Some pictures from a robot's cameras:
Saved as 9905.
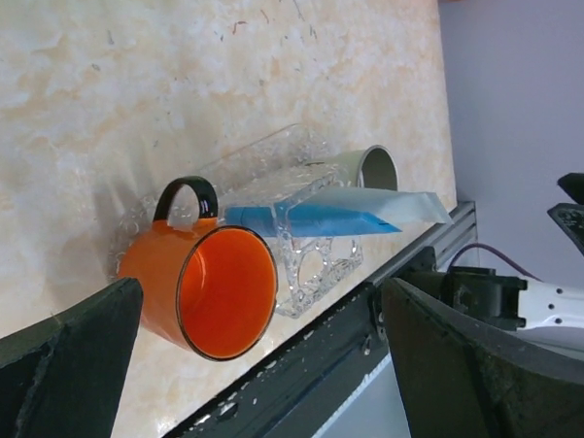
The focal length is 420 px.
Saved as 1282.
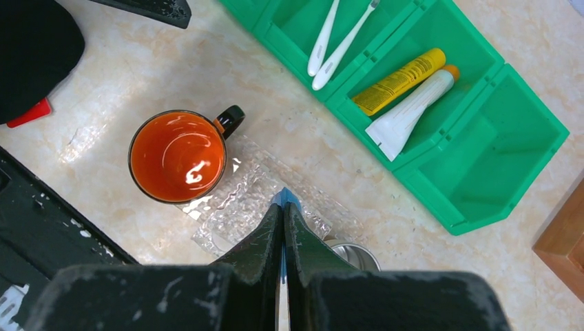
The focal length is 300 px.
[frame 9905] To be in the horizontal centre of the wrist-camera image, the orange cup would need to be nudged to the right.
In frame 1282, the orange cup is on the left.
